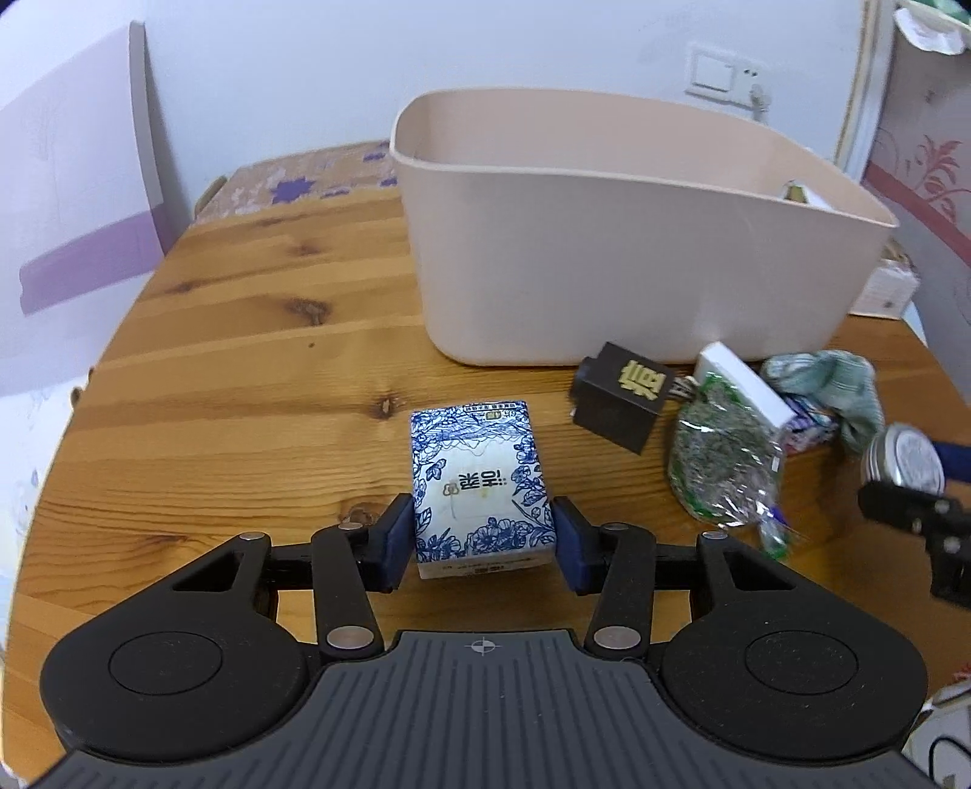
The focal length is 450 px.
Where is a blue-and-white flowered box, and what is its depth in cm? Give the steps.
Pixel: (480, 486)
Opposite edges: (412, 495), (543, 481)
Size in pixels = sqrt((543 - 412)**2 + (495 - 481)**2) = 132 px
Physical size ~ 4.3 cm
Depth = focal length * physical size / size in pixels = 450 * 4.3 / 132 = 14.7 cm
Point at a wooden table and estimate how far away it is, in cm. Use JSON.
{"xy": [243, 377], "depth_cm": 24.7}
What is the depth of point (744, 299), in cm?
19.6
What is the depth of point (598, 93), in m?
0.28
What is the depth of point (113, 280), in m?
0.49
